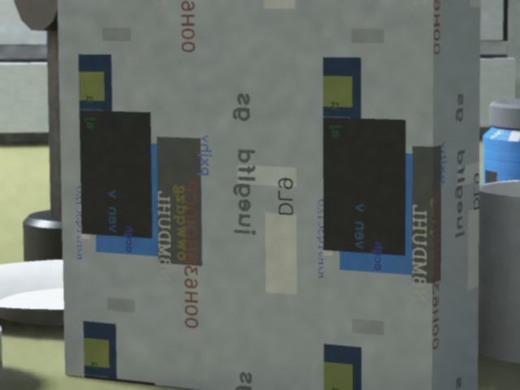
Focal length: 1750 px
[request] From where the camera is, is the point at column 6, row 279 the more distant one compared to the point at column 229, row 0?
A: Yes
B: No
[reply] A
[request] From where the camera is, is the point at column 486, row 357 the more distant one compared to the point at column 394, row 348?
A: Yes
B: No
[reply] A
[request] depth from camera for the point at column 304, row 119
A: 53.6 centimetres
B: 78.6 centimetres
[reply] B
